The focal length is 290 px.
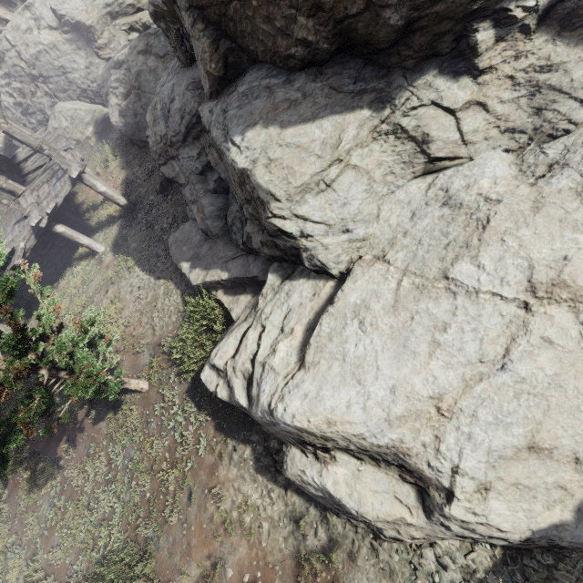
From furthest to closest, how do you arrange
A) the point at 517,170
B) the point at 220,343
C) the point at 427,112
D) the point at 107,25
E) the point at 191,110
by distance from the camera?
the point at 107,25, the point at 191,110, the point at 220,343, the point at 427,112, the point at 517,170

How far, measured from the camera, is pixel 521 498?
353cm

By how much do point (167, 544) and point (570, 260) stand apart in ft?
28.3

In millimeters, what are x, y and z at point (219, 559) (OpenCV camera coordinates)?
(-1348, 5058, 5496)

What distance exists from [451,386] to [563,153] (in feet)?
11.1

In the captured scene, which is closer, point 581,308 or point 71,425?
point 581,308

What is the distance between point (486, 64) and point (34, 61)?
2475 cm

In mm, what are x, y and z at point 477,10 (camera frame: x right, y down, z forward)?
(2433, -3670, 3807)

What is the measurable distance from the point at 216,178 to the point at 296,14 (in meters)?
4.16

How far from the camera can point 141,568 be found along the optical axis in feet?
19.6

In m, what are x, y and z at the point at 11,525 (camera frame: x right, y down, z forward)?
(-8.33, 6.94, 8.66)

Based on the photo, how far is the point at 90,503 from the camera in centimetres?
728

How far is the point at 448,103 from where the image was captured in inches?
173

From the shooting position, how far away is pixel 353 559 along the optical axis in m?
4.55

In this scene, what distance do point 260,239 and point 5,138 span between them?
30906 millimetres

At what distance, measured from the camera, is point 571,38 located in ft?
12.8

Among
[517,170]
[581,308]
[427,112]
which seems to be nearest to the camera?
[581,308]

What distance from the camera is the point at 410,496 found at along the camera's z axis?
4.04m

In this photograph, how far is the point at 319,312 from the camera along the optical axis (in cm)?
480

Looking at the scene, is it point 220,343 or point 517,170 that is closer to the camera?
point 517,170

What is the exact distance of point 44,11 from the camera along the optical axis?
16.1 m

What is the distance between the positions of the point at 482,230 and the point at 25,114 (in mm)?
27337

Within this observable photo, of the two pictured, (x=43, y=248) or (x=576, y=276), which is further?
(x=43, y=248)
